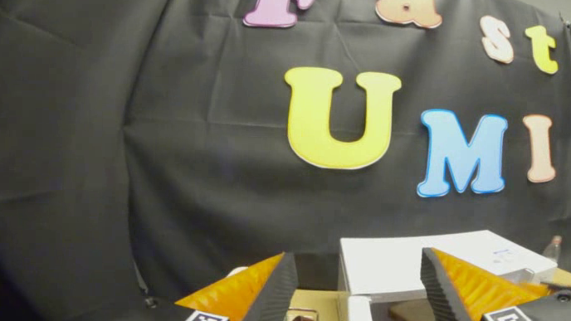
How much more depth does point (467,192) have than point (393,240)? Roughly is fine. Tell me briefly. -> The depth gap between point (393,240) and the farther point (467,192) is 133 mm.
Distance of point (132,190) from the lens? Roughly is fine. Tell me briefly. -> In this image, the depth of point (132,190) is roughly 738 mm.
Please determine how far apart point (173,23) and point (393,240) are. Roughly is fine. Tell me briefly. -> Point (393,240) lies at a distance from point (173,23) of about 1030 mm.
